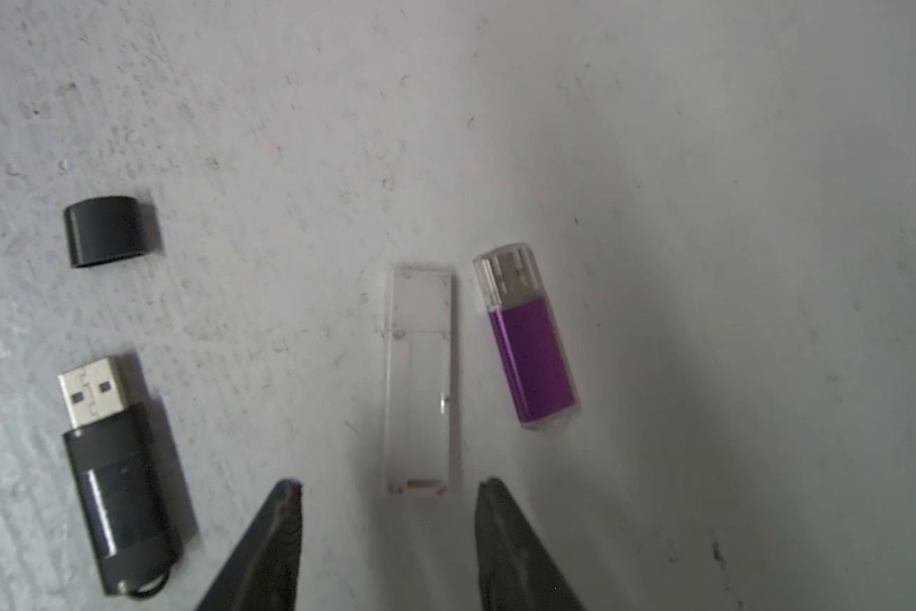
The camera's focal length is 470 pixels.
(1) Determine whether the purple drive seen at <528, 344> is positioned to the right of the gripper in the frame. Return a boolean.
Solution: True
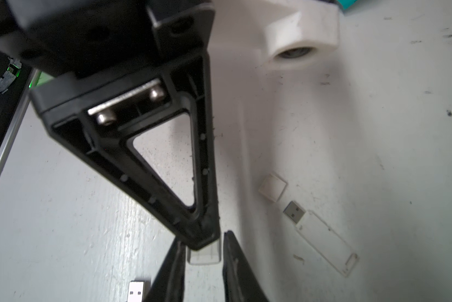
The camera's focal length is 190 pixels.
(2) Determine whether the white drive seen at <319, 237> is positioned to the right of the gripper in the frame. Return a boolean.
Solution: True
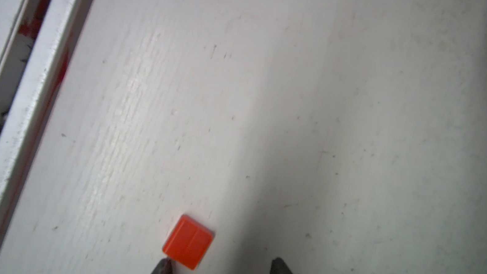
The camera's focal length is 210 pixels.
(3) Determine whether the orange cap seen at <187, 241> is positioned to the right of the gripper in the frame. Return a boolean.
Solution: False
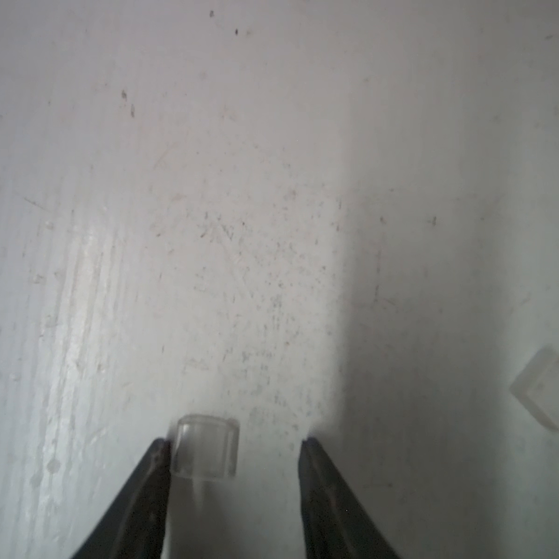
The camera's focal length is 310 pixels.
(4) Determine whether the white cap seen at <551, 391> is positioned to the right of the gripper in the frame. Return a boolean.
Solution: True
